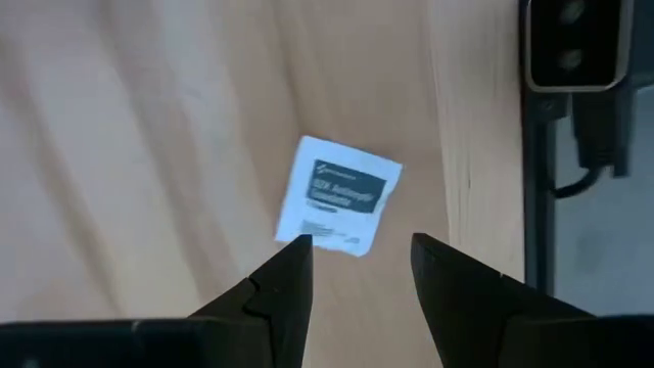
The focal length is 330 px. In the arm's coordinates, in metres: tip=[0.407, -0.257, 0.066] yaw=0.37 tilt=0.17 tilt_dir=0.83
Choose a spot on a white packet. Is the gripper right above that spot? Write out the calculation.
White packet: pixel (343, 179)
Going straight down, the gripper lands at: (332, 193)
Error right in the picture ≈ 0.006 m
Error up in the picture ≈ 0.007 m
Picture right, in the arm's axes = (cos(yaw), sin(yaw)) = (cos(0.37), sin(0.37)) = (0.932, 0.362)
Picture up, in the arm's axes = (-sin(yaw), cos(yaw)) = (-0.362, 0.932)
Move = error right · picture right + error up · picture up = 0.006 · (0.932, 0.362) + 0.007 · (-0.362, 0.932) = (0.003, 0.009) m
Target = tip + move = (0.407, -0.257) + (0.003, 0.009) = (0.410, -0.248) m
Distance to move = √(0.003² + 0.009²) = 0.009 m
Lined up (within 0.02 m)? 0.009 < 0.02, so yes
